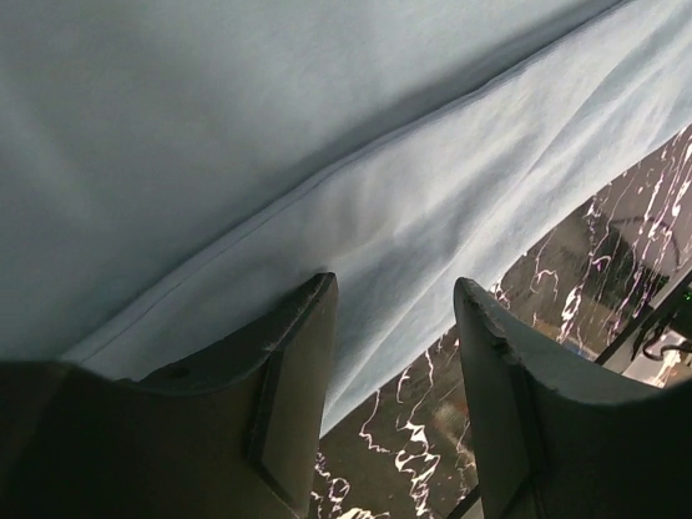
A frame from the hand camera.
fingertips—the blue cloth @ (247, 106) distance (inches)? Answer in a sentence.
The distance separating the blue cloth from the fingertips is 2.7 inches.
